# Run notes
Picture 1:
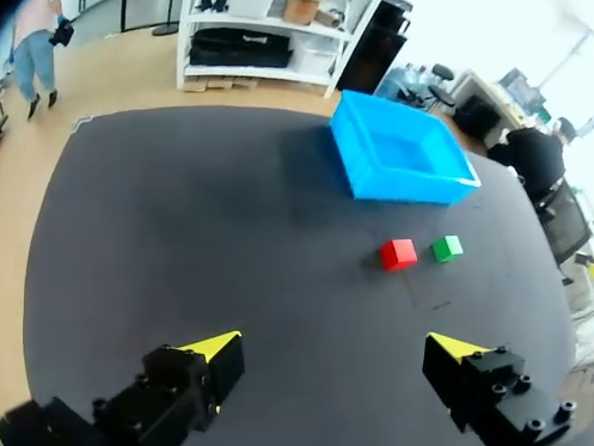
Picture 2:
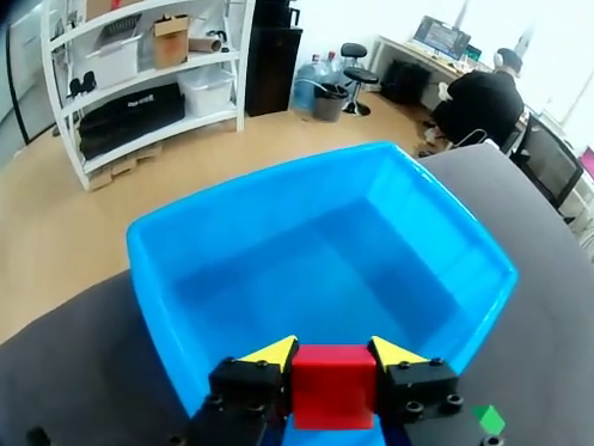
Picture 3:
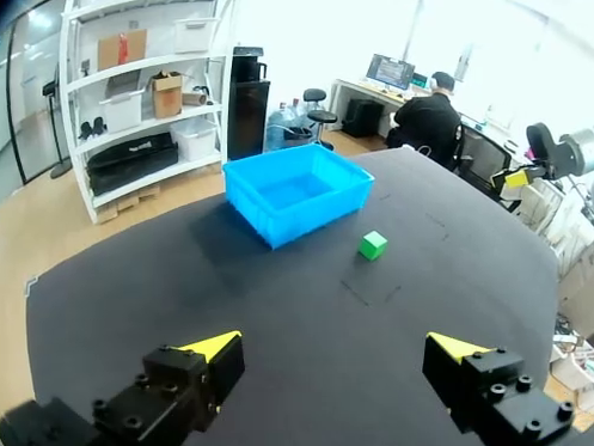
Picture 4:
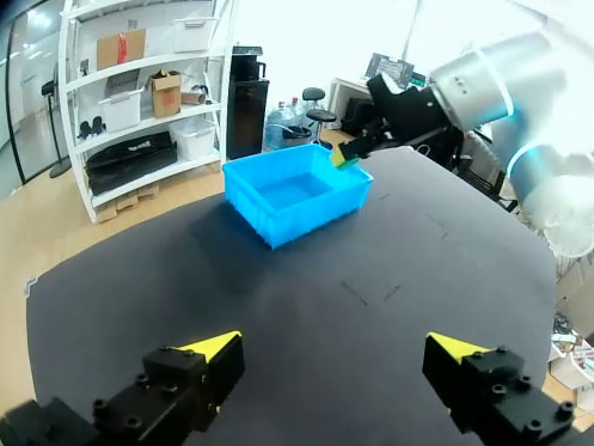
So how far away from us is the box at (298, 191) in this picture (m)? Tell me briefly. Estimated at 0.50 m.
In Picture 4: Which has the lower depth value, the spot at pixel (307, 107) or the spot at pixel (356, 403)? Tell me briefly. The spot at pixel (356, 403) is nearer.
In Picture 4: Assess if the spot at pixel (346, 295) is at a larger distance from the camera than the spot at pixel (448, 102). yes
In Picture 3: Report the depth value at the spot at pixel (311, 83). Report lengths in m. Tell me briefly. Somewhere near 2.38 m.
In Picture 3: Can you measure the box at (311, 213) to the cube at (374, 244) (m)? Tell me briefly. Roughly 0.11 m.
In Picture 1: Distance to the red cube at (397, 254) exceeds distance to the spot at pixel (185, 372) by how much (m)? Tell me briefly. I'd say 0.21 m.
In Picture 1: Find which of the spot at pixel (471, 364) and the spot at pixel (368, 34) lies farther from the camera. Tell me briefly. the spot at pixel (368, 34)
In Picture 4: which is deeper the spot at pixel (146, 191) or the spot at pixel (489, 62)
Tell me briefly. The farther one is the spot at pixel (146, 191).
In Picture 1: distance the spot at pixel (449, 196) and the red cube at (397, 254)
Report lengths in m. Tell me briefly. That's roughly 0.18 m.
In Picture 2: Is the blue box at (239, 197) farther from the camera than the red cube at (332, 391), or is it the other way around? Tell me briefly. The blue box.
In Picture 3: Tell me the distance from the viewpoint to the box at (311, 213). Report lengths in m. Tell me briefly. Estimated at 0.39 m.
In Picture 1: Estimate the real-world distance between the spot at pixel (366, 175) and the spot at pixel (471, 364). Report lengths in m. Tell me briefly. It's about 0.27 m.
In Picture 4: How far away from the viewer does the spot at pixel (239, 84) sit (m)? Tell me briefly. Maybe 1.72 m.
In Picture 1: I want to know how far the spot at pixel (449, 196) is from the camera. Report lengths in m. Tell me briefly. Its depth is about 0.36 m.
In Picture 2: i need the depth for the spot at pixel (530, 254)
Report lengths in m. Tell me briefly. 0.25 m, roughly.
